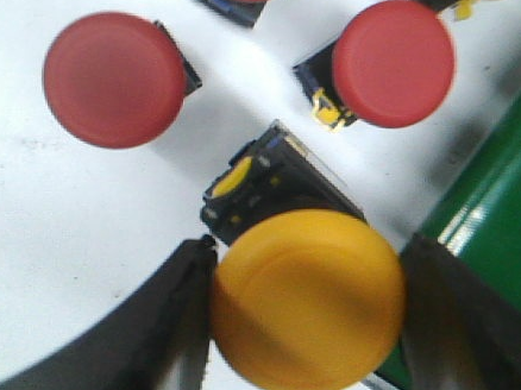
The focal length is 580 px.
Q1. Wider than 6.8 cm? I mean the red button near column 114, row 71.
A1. nope

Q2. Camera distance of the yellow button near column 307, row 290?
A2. 11.2 cm

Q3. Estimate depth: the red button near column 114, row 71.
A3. 16.6 cm

